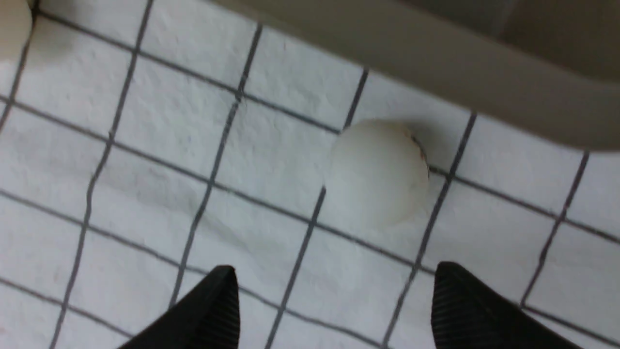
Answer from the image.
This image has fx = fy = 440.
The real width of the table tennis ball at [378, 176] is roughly 3.6cm.
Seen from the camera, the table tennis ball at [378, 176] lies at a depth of 15.3cm.
